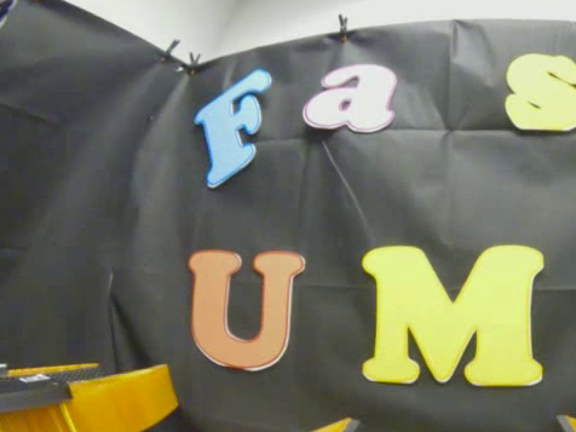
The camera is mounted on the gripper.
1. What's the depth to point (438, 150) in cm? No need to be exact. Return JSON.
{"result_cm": 80}
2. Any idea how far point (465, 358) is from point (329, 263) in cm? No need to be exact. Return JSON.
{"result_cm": 37}
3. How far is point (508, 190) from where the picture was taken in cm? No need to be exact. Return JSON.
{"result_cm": 70}
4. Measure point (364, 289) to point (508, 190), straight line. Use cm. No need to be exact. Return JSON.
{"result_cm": 39}
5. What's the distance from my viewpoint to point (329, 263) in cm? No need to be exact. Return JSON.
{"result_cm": 86}
